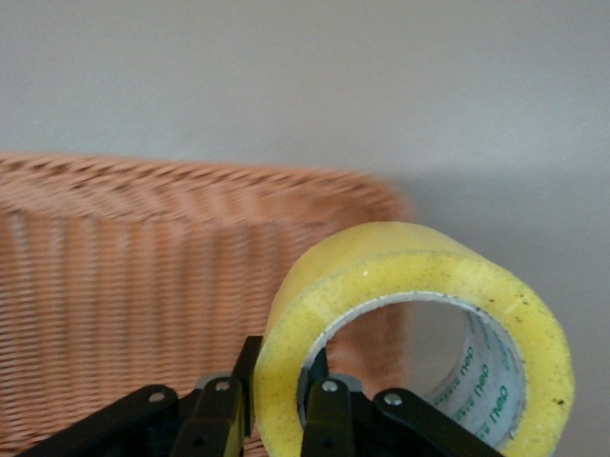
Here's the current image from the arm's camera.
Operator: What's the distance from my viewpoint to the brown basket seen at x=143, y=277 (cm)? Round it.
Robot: 27
